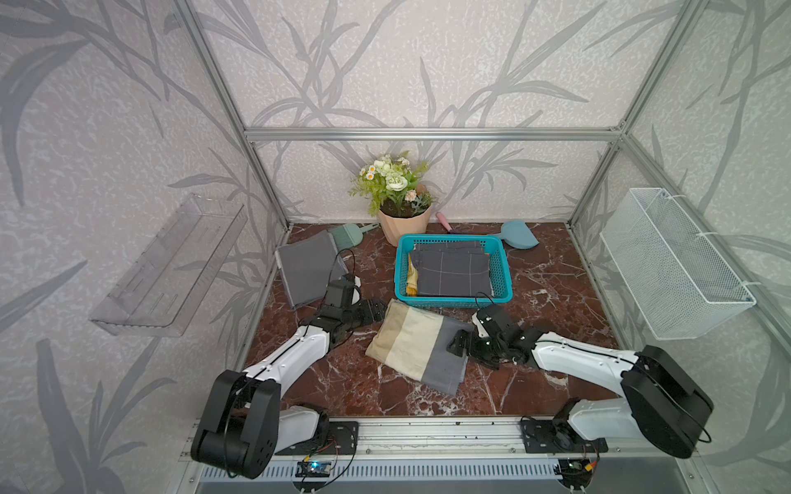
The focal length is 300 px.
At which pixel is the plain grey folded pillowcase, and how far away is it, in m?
(314, 257), 1.103 m
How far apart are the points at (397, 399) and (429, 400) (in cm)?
8.4
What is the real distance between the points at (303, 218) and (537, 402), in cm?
105.7
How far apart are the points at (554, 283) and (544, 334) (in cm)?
47.8
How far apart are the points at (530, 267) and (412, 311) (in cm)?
46.9
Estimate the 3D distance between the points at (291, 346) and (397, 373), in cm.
39.5
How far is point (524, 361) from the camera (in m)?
0.632
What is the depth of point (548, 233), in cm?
120.3
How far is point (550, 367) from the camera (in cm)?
59.5
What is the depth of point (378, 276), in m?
1.072
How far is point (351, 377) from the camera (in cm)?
84.9
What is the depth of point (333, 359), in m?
0.883
